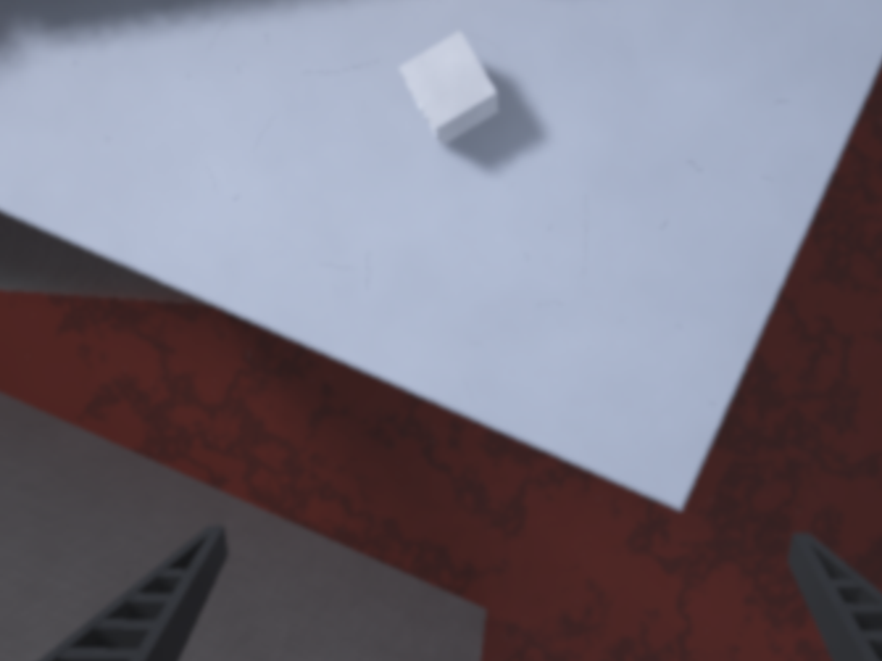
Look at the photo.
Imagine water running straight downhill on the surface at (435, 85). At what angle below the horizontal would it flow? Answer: 0 degrees
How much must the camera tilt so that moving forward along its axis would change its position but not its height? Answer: 84 degrees
